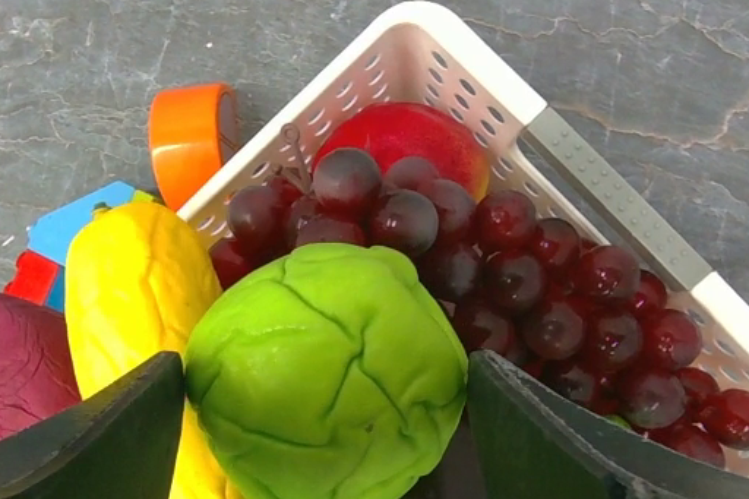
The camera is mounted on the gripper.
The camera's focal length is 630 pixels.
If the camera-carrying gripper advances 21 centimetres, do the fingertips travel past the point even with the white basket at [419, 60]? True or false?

True

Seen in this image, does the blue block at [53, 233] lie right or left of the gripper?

Left

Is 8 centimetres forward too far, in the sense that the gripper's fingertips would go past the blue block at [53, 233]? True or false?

False

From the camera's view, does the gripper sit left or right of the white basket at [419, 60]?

Left

